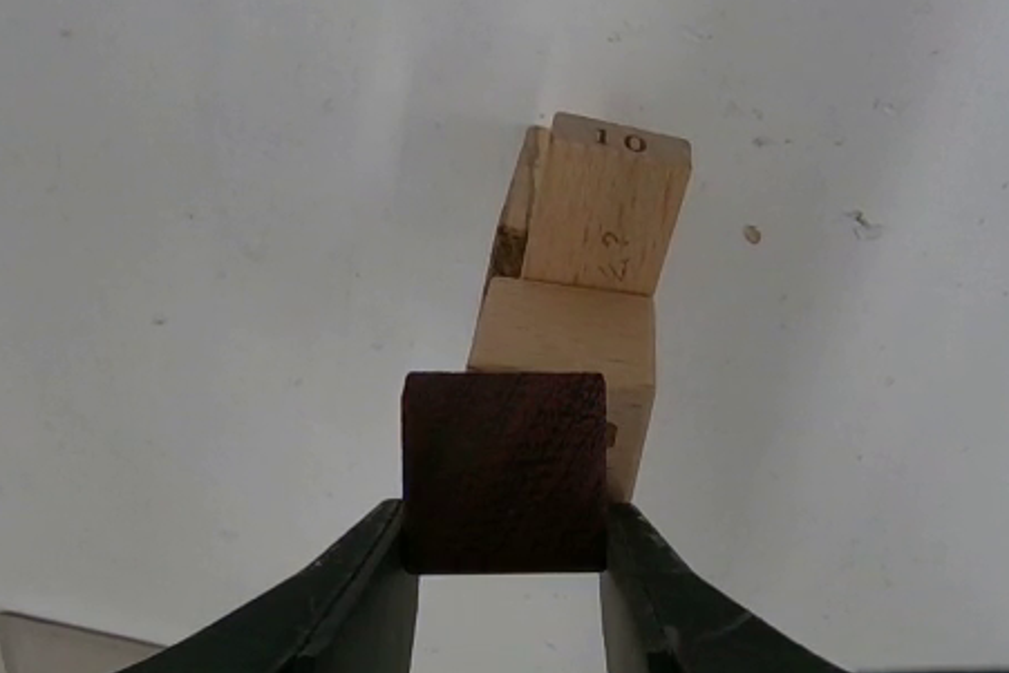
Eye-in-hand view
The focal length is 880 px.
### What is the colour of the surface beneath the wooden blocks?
The surface is a greyish white.

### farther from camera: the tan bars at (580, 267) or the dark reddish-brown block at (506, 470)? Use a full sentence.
Ranking the tan bars at (580, 267) and the dark reddish-brown block at (506, 470) by depth, the farther comes out as the tan bars.

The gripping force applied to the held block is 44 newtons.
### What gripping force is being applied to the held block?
The gripping force is 44 newtons.

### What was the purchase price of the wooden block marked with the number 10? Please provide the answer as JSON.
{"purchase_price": null, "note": "The price cannot be determined from the photo."}

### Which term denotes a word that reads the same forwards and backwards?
A palindrome

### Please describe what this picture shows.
The picture shows a dark block held between the two fingers of a gripper above several light wooden blocks on a pale, slightly marked surface.

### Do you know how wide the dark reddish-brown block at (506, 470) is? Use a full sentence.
The span of the dark reddish-brown block at (506, 470) from edge to edge is 0.029 m.

